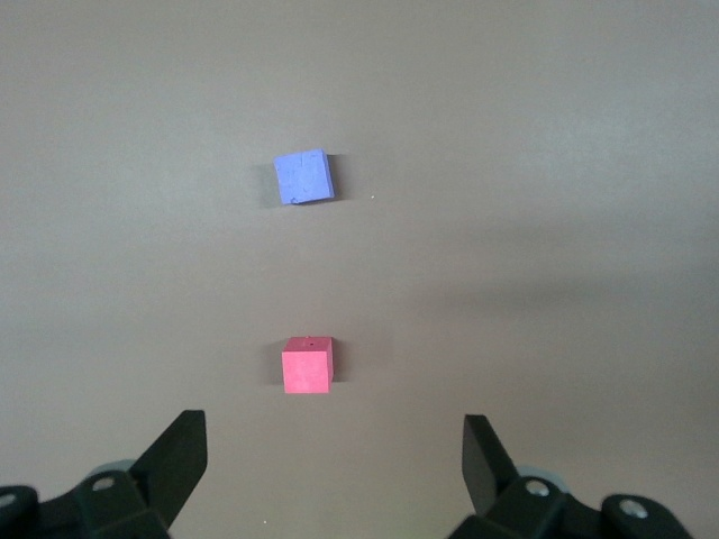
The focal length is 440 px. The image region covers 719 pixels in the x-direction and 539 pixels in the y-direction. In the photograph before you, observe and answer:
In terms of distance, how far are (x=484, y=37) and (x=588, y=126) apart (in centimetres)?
17.7

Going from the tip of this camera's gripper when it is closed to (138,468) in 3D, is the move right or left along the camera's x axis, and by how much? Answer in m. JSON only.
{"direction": "left", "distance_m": 0.050}

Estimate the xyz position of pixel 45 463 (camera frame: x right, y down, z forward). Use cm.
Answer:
(-49.7, 29.6, 67.6)

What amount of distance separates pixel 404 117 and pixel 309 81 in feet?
0.438

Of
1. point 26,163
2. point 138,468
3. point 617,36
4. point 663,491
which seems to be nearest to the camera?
point 138,468

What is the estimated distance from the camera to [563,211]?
23.07 inches

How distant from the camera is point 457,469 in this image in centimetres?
65.7

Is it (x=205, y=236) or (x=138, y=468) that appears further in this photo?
(x=205, y=236)

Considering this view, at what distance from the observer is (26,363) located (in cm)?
64.8

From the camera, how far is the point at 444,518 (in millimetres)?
672

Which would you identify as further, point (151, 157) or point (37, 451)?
point (37, 451)

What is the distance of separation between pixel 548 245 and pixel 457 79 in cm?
25.3

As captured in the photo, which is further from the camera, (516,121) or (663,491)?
(663,491)

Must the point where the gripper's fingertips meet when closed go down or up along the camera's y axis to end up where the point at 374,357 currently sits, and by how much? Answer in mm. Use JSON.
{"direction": "down", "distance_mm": 58}

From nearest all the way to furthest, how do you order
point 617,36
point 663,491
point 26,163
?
point 617,36 → point 26,163 → point 663,491

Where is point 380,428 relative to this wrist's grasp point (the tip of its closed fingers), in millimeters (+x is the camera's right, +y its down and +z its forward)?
(36, 168, 485)

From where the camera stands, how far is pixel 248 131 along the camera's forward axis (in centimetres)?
58.1

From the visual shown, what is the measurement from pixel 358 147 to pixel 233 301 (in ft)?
0.913

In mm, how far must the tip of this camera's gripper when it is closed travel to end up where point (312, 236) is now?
457

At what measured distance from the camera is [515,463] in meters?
0.651

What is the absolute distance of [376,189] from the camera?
1.933 feet

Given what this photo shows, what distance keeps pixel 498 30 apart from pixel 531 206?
0.228 m

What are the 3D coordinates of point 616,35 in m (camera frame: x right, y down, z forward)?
(0.321, -0.303, 0.547)

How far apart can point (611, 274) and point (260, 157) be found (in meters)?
0.508

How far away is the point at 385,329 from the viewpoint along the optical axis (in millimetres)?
623

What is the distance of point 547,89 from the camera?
1.838ft

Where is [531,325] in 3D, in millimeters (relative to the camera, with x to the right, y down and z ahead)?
(239, 72, 614)
